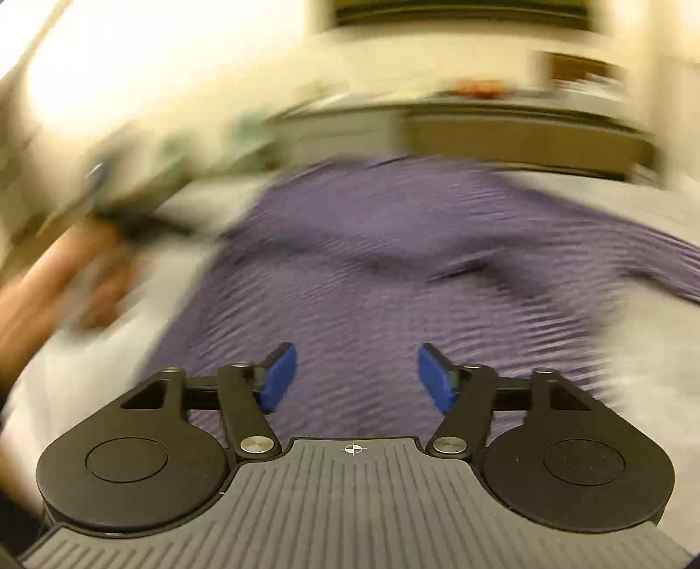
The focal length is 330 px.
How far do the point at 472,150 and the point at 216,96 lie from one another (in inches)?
64.25

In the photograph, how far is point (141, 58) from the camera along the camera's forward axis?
5.074 feet

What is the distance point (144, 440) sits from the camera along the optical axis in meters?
0.06

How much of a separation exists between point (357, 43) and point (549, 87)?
98.9 cm

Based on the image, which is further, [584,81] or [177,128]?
[177,128]

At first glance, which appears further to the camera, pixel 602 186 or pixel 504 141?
pixel 504 141

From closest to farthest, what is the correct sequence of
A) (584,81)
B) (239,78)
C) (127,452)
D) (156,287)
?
(127,452) → (156,287) → (584,81) → (239,78)

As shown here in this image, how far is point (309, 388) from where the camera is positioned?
0.25 metres

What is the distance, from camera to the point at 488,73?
1221 mm

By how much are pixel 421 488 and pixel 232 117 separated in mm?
2243

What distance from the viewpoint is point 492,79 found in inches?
48.55

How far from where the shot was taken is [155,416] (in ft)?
0.21

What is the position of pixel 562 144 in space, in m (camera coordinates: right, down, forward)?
(0.852, -0.615, 1.051)

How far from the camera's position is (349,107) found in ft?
4.30

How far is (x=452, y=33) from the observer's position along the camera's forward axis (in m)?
1.14

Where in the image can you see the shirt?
(393, 262)

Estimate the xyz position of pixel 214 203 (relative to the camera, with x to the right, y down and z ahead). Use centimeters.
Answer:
(-30.9, -19.3, 63.9)

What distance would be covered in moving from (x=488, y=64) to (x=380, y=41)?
1.779 feet
